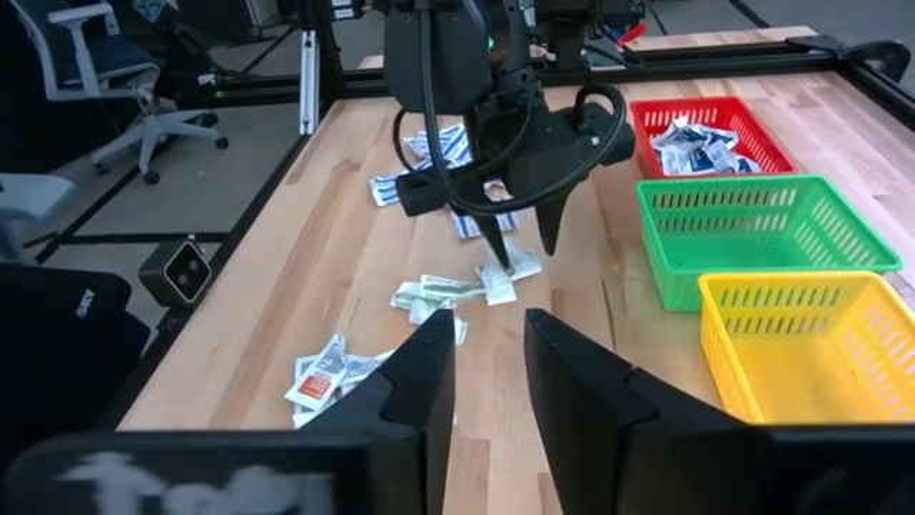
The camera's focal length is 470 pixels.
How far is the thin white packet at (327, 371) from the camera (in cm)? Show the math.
Real span ~ 4.9 cm
Edges: (302, 403), (345, 350)
Apparent span = sqrt((345 - 302)**2 + (403 - 350)**2) = 68 px
Distance from the camera = focal length * real span / apparent span = 470 * 4.9 / 68 = 33.9 cm
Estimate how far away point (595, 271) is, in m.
0.406
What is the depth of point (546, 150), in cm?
29.1
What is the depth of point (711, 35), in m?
0.753
